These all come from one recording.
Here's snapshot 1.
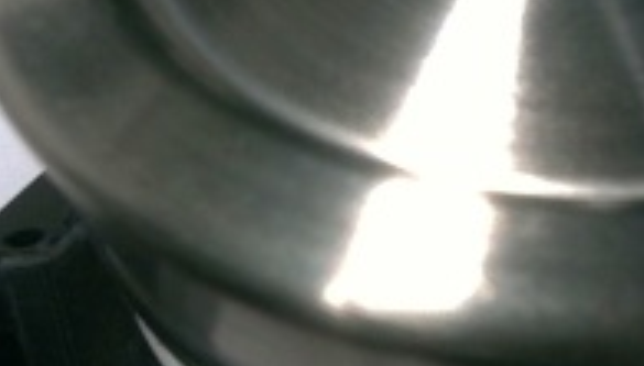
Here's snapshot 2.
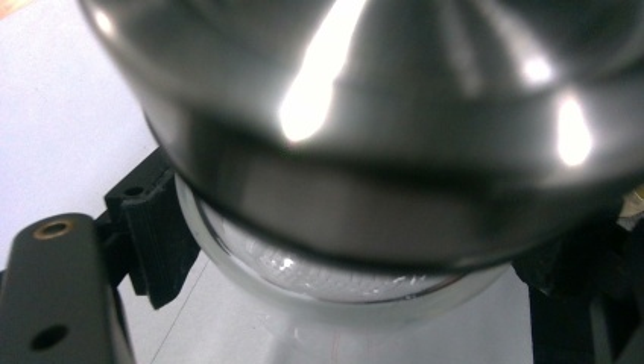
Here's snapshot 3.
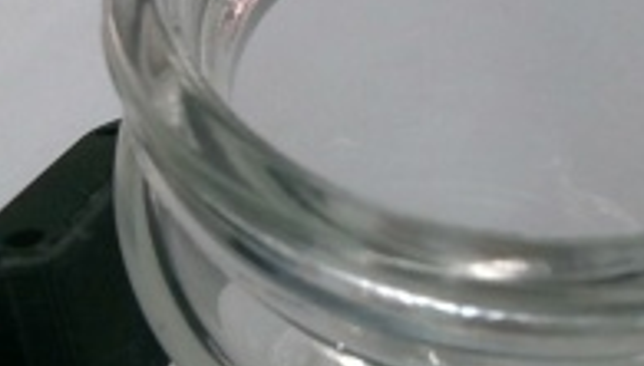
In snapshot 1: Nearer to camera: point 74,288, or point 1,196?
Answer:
point 74,288
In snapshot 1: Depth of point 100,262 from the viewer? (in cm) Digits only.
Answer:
8.4
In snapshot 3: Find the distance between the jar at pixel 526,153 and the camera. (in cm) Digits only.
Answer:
21.9
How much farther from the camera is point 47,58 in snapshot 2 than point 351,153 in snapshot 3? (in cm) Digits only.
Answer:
7.2
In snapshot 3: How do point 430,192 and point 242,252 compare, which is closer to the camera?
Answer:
point 242,252
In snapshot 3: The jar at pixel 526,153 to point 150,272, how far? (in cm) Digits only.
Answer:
15.9
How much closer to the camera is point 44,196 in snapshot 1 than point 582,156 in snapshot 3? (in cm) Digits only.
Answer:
12.6
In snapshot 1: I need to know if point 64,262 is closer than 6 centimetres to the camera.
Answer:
No.
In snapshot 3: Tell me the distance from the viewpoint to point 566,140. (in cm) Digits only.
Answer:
22.1
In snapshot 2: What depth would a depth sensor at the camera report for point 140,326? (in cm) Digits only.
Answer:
17.9
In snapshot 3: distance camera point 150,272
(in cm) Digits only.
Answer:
8.5
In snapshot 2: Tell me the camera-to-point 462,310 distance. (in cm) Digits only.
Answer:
20.4
